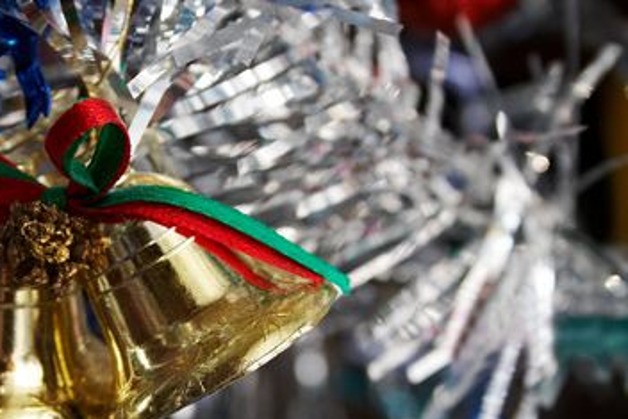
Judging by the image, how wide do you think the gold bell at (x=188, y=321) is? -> 4.1 centimetres, roughly.
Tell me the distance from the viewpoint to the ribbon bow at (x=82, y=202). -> Approximately 32.1 centimetres.
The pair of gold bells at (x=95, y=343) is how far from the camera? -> 35.2 centimetres or so.
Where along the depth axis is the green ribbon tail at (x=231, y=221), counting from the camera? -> About 31.0 centimetres from the camera.
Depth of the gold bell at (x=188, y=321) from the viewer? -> Roughly 32.3 centimetres.
